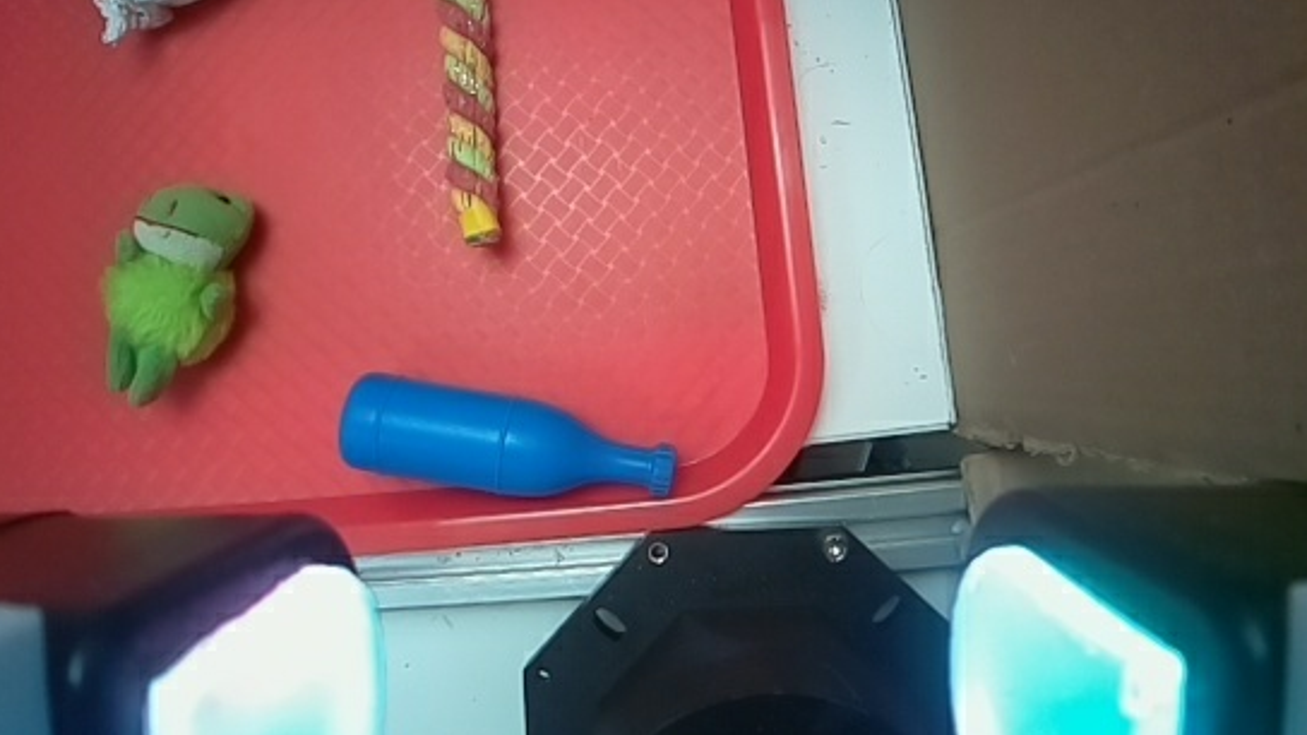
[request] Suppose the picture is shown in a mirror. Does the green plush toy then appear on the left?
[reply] no
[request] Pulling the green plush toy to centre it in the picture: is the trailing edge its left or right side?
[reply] left
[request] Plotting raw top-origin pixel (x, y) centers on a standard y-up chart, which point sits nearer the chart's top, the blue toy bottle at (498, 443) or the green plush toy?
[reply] the blue toy bottle
